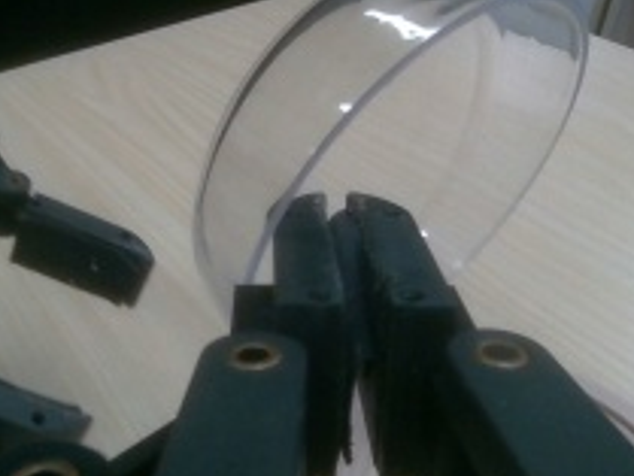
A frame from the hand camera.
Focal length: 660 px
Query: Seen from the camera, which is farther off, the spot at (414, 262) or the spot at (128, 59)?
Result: The spot at (128, 59) is the more distant one.
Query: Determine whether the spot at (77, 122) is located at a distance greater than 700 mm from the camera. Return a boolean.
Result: false
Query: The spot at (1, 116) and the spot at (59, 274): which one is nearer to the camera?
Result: The closer one is the spot at (59, 274).
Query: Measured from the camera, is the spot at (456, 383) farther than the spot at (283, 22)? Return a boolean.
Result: false
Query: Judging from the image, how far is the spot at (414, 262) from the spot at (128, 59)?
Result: approx 410 mm
